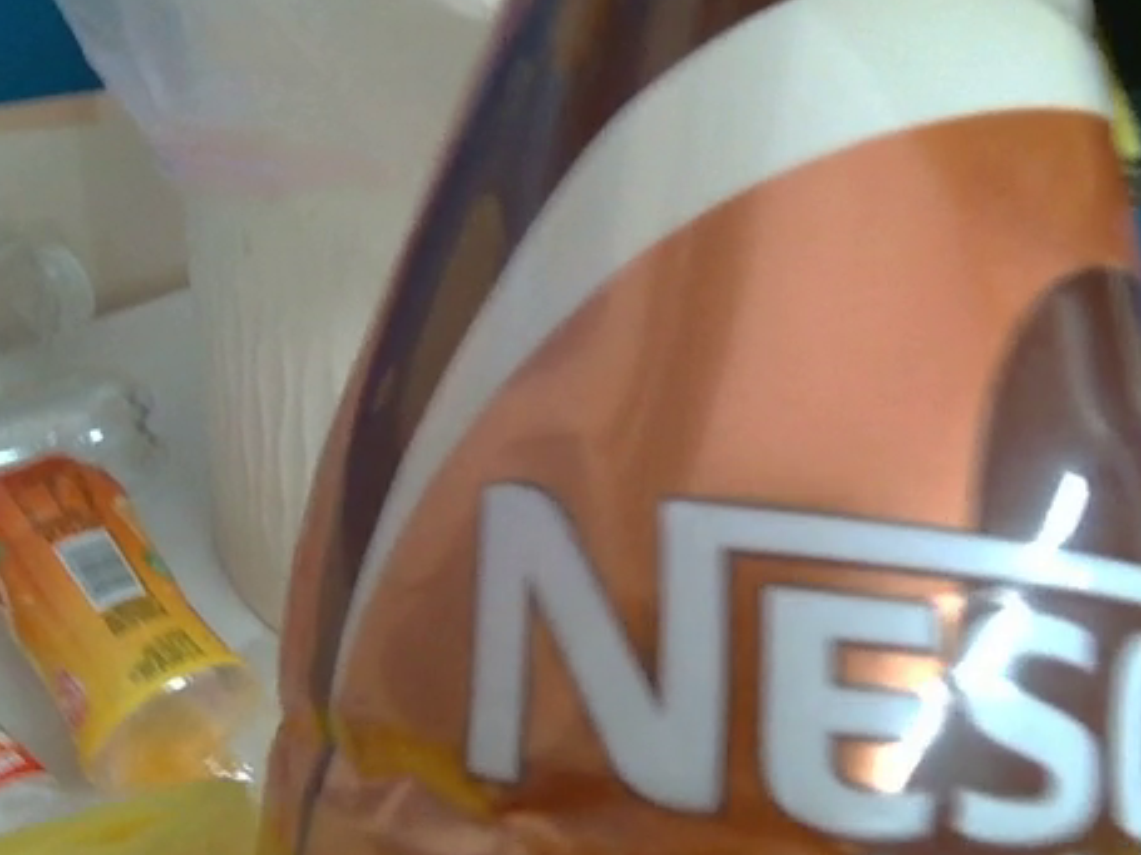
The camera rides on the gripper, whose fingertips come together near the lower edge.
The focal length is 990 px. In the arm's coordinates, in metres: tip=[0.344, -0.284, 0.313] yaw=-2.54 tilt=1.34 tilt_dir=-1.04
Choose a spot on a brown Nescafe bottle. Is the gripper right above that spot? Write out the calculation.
Brown Nescafe bottle: at (751, 625)
Spot straight below the gripper: (664, 826)
Offset right in the picture: about -0.007 m (as if seen from straight overhead; perspective puts the point's pixel right of the landing spot)
Offset up in the picture: about -0.011 m (as if seen from straight overhead; perspective puts the point's pixel above the landing spot)
Picture right, in the arm's axes = (cos(yaw), sin(yaw)) = (cos(-2.54), sin(-2.54)) = (-0.824, -0.566)
Picture up, in the arm's axes = (-sin(yaw), cos(yaw)) = (0.566, -0.824)
Move = offset right * picture right + offset up * picture up = -0.007 * (-0.824, -0.566) + (-0.011) * (0.566, -0.824) = (0.000, 0.013) m
Target = tip + move = (0.344, -0.284) + (0.000, 0.013) = (0.344, -0.271) m
Distance to move = sqrt(0.000^2 + 0.013^2) = 0.013 m
Lined up (within 0.02 m)? 0.013 < 0.02, so yes
